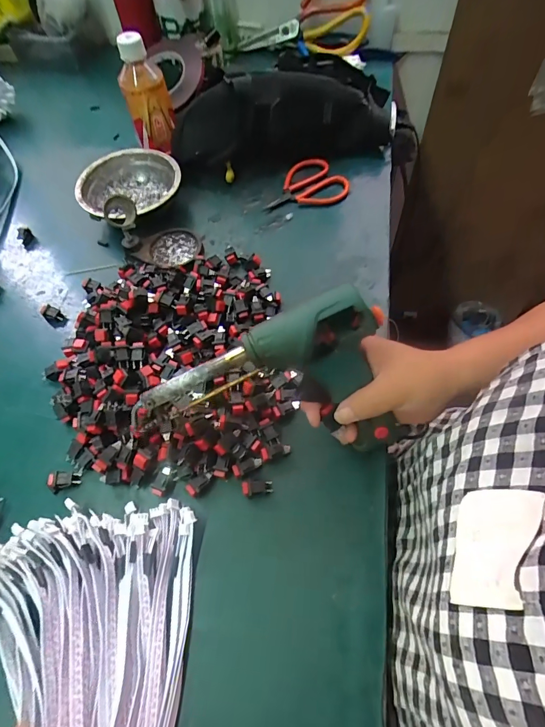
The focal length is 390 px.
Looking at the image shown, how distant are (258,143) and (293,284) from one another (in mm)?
204

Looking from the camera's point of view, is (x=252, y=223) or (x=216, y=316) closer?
(x=216, y=316)

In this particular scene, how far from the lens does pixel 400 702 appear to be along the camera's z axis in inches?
10.43

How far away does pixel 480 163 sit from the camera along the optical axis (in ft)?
2.739

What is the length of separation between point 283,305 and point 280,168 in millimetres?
204

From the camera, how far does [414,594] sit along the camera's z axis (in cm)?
25.6

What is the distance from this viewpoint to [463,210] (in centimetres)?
96.2

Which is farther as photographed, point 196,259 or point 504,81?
point 504,81

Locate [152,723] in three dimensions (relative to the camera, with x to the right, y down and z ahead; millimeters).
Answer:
(-76, 229, 249)

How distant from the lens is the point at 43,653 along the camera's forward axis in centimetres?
26.1

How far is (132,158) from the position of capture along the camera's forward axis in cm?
48.8

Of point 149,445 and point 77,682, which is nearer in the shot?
point 77,682

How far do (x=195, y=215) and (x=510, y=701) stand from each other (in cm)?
49.8

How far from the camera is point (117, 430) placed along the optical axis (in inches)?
13.36

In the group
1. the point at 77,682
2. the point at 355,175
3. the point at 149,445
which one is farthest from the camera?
the point at 355,175

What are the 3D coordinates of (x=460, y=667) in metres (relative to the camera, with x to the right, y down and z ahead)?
(0.086, 0.139, 0.179)

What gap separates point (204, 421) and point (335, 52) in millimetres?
479

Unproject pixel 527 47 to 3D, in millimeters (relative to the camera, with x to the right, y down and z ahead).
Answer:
(401, -497, 613)

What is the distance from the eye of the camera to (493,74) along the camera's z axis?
616 mm

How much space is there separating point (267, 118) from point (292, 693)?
1.841 ft

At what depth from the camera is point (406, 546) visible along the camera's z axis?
309 millimetres

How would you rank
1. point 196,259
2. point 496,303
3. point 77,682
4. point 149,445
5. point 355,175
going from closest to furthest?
point 77,682
point 149,445
point 196,259
point 355,175
point 496,303

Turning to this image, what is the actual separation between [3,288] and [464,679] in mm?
538
